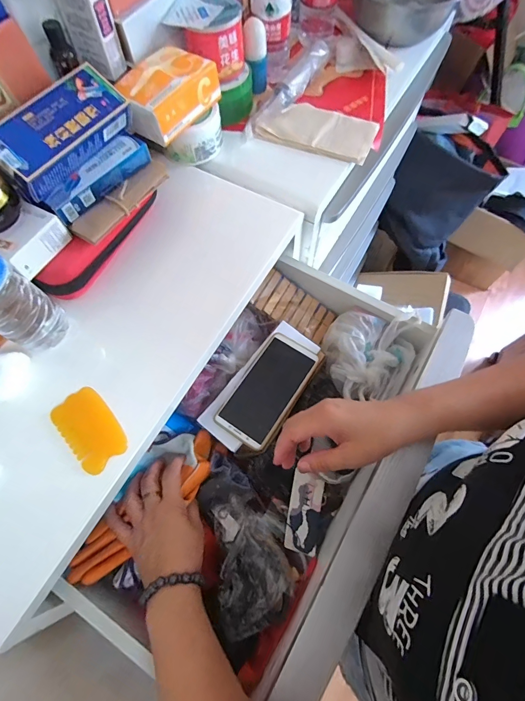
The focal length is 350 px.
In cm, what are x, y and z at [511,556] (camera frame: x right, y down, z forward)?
(15.1, 12.5, 21.4)

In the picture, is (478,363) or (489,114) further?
(478,363)

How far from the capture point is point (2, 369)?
0.388m

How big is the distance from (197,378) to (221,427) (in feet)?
0.267

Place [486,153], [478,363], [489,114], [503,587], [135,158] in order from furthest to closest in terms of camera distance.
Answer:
1. [478,363]
2. [489,114]
3. [486,153]
4. [135,158]
5. [503,587]

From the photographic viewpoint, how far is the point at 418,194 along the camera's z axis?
3.521 ft

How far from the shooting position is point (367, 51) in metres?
0.582

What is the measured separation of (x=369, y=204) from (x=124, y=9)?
796 millimetres

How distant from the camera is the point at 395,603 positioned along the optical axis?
26.4cm

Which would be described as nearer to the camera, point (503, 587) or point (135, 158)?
point (503, 587)

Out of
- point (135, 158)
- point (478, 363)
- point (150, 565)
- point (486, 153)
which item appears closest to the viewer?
point (150, 565)

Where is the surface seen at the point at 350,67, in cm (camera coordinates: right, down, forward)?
(15.3, -49.0, 61.2)

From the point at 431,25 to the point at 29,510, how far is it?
0.936m

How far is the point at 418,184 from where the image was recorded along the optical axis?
3.463 feet

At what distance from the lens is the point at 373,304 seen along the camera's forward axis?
0.512m

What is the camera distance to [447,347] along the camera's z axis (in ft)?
1.554

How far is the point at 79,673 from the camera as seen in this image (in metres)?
0.398

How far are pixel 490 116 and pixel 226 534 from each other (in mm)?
1559

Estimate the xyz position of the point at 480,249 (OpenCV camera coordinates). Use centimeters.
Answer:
(80.4, -37.2, 130.1)

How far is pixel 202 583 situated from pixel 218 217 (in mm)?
472

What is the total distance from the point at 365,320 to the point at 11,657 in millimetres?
554

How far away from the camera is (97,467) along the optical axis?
371 mm

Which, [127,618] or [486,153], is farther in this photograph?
[486,153]
